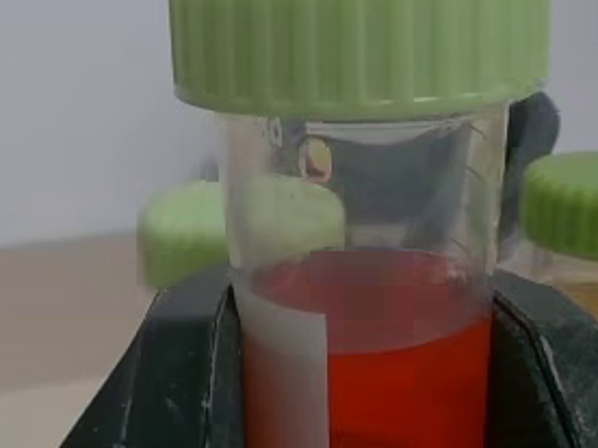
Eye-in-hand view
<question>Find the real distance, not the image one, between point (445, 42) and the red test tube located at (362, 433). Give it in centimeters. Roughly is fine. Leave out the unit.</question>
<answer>3</answer>
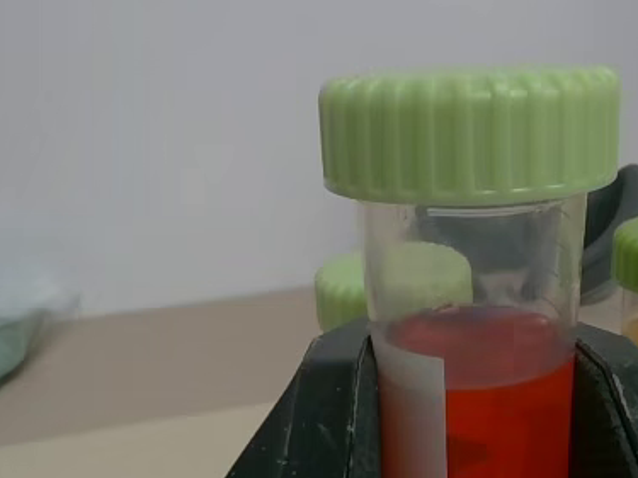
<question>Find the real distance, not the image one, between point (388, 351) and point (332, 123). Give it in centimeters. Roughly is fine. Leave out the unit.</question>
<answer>3</answer>
